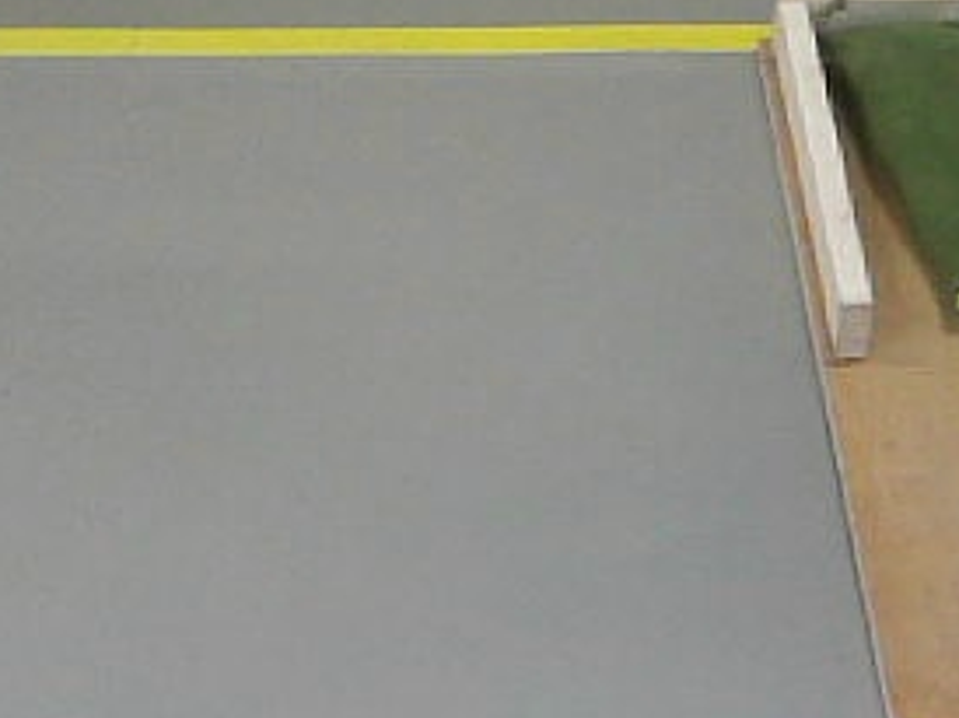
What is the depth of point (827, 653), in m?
1.542
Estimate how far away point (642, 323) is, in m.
1.832
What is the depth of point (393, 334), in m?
1.810
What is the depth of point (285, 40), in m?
2.128
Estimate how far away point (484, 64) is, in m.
2.092
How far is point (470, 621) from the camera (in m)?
1.572
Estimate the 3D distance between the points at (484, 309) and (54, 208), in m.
0.537
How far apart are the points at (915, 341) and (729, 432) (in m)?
0.229
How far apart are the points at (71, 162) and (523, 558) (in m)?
0.810
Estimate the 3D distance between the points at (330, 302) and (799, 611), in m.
0.624
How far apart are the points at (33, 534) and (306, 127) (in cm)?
63.8
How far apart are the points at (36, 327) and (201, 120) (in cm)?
37.3
